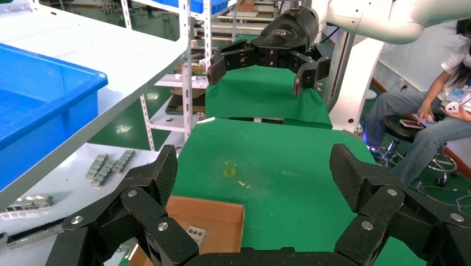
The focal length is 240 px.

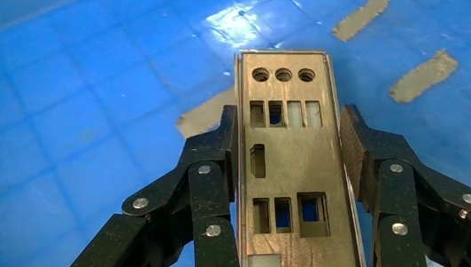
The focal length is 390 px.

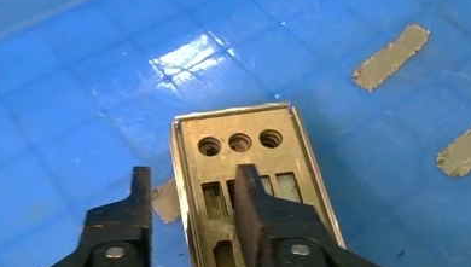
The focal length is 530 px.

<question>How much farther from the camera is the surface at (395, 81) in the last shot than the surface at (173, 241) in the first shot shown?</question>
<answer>14.9 cm</answer>
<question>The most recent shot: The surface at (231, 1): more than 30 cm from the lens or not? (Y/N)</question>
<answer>N</answer>
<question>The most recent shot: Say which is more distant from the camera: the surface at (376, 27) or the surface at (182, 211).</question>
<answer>the surface at (376, 27)</answer>
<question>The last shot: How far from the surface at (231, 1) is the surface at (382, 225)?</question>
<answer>about 12.3 cm</answer>
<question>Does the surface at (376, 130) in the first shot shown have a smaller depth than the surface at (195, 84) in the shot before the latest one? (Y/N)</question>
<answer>N</answer>
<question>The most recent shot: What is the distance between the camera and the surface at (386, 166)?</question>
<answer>about 20.2 cm</answer>
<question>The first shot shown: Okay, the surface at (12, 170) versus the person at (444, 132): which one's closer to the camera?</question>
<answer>the surface at (12, 170)</answer>
